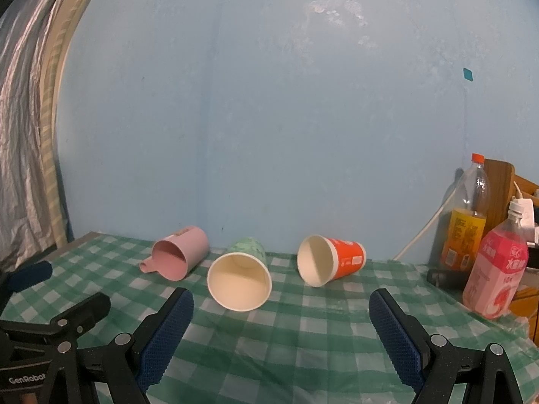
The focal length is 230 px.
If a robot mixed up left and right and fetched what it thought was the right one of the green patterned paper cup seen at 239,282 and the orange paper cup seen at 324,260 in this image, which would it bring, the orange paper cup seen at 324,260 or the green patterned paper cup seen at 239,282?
the green patterned paper cup
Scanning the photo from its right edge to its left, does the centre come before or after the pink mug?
before
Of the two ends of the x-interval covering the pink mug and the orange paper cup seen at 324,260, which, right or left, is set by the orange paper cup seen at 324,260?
right
